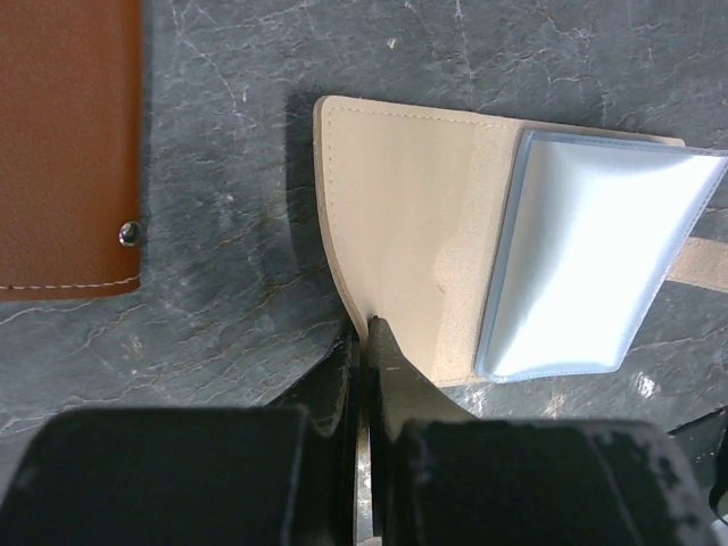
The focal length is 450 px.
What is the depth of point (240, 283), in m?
0.136
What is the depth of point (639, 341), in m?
0.222
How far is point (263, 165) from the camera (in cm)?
12.6
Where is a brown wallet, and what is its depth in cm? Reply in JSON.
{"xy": [72, 51], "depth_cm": 9.1}
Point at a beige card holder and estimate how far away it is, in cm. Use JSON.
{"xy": [413, 179], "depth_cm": 14.0}
